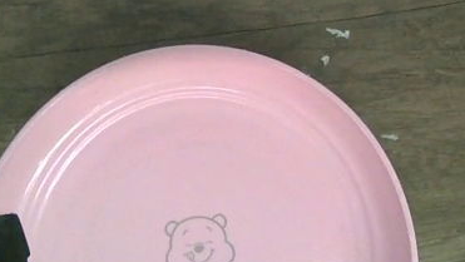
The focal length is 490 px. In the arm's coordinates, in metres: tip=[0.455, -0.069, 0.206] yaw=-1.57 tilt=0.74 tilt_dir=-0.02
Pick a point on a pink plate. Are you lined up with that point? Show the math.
Pink plate: pixel (211, 208)
Going straight down, the gripper lands at: (248, 227)
Error right in the image ≈ -0.018 m
Error up in the image ≈ 0.009 m
Image right, in the arm's axes = (cos(yaw), sin(yaw)) = (cos(-1.57), sin(-1.57)) = (0.001, -1.000)
Image up, in the arm's axes = (-sin(yaw), cos(yaw)) = (1.000, 0.001)
Move = error right · image right + error up · image up = -0.018 · (0.001, -1.000) + 0.009 · (1.000, 0.001) = (0.009, 0.018) m
Target = tip + move = (0.455, -0.069) + (0.009, 0.018) = (0.464, -0.051) m
Distance to move = √(0.009² + 0.018²) = 0.02012 m
Lined up (within 0.02 m)? 0.02012 ≥ 0.02, so no
